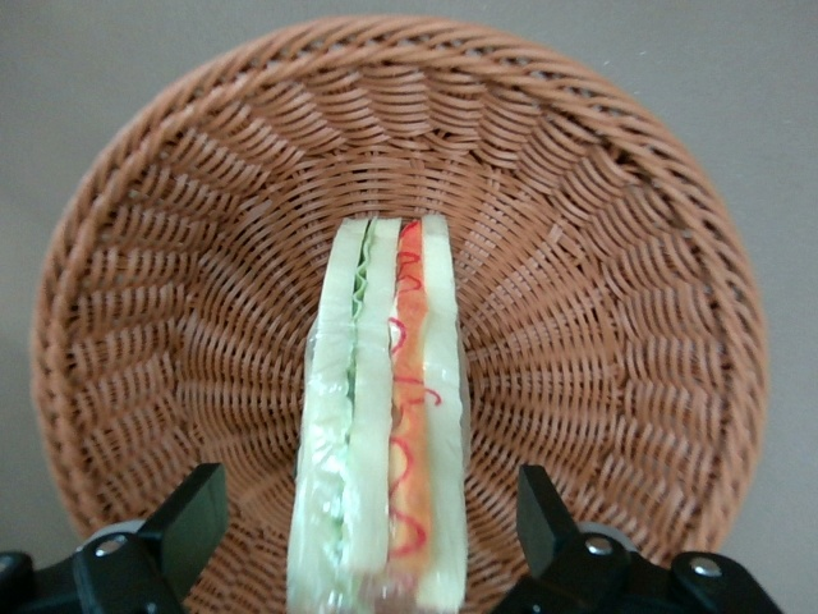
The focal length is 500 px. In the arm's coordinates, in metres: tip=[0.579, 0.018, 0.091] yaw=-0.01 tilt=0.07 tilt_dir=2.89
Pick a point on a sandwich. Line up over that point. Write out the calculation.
Sandwich: pixel (385, 408)
Going straight down, the gripper lands at: (375, 472)
Gap right in the picture ≈ 0.004 m
Gap up in the picture ≈ 0.024 m
Picture right, in the arm's axes = (cos(yaw), sin(yaw)) = (cos(-0.01), sin(-0.01)) = (1.000, -0.010)
Picture up, in the arm's axes = (-sin(yaw), cos(yaw)) = (0.010, 1.000)
Move = gap right × picture right + gap up × picture up = 0.004 × (1.000, -0.010) + 0.024 × (0.010, 1.000) = (0.004, 0.024) m
New position = tip + move = (0.579, 0.018) + (0.004, 0.024) = (0.583, 0.042) m
Distance to move = √(0.004² + 0.024²) = 0.024 m
Lined up to begin with (within 0.02 m)? 0.024 ≥ 0.02, so no
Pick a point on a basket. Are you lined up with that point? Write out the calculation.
Basket: pixel (612, 256)
Going straight down, the gripper lands at: (375, 472)
Gap right in the picture ≈ 0.097 m
Gap up in the picture ≈ 0.068 m
Picture right, in the arm's axes = (cos(yaw), sin(yaw)) = (cos(-0.01), sin(-0.01)) = (1.000, -0.010)
Picture up, in the arm's axes = (-sin(yaw), cos(yaw)) = (0.010, 1.000)
Move = gap right × picture right + gap up × picture up = 0.097 × (1.000, -0.010) + 0.068 × (0.010, 1.000) = (0.098, 0.067) m
New position = tip + move = (0.579, 0.018) + (0.098, 0.067) = (0.677, 0.085) m
Distance to move = √(0.098² + 0.067²) = 0.119 m
Lined up (within 0.02 m)? 0.119 ≥ 0.02, so no
